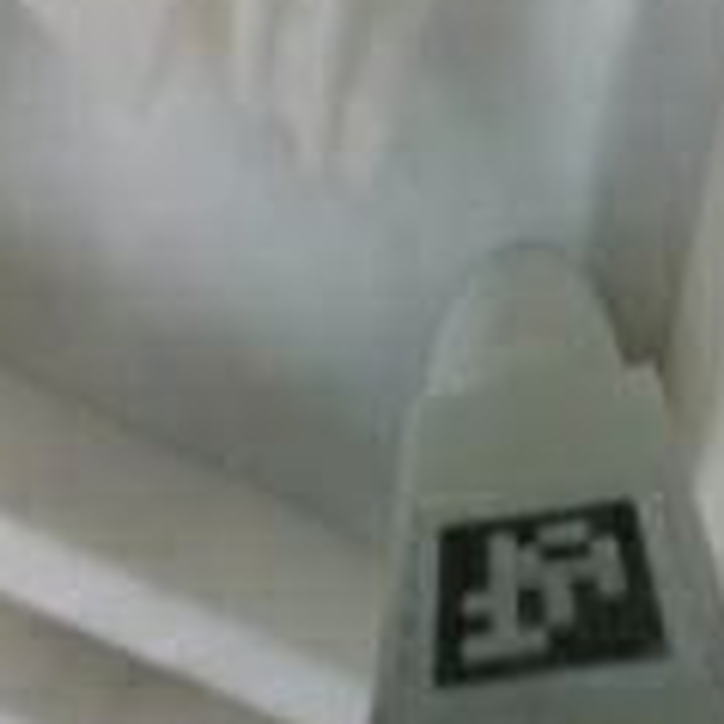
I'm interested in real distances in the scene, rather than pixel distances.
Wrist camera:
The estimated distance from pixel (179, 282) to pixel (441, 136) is 44 mm.
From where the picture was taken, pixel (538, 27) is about 145 mm away.
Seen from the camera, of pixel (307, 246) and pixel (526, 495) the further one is pixel (307, 246).
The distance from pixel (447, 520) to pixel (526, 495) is 10 mm.
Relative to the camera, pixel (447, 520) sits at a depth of 98 mm.
